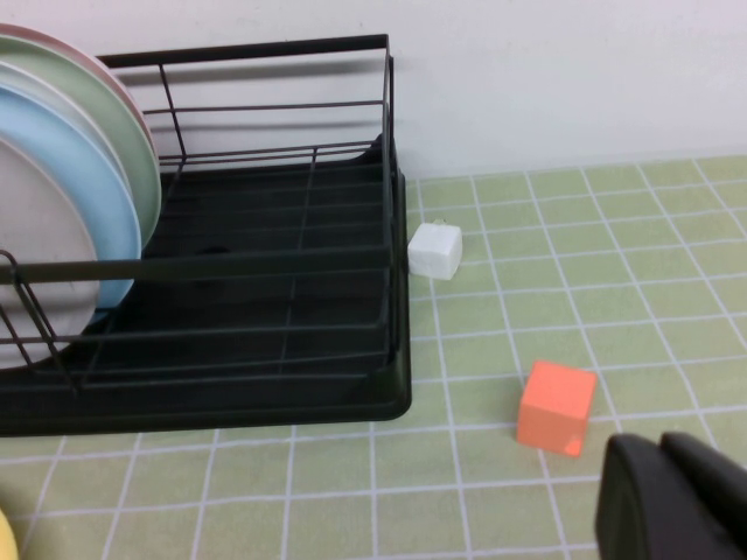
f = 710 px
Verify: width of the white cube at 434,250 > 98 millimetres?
No.
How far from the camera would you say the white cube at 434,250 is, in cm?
56.3 centimetres.
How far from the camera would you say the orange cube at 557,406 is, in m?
0.410 metres.
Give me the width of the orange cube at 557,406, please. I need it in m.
0.038 metres.
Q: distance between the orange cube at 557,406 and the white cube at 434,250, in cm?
19.2 centimetres.
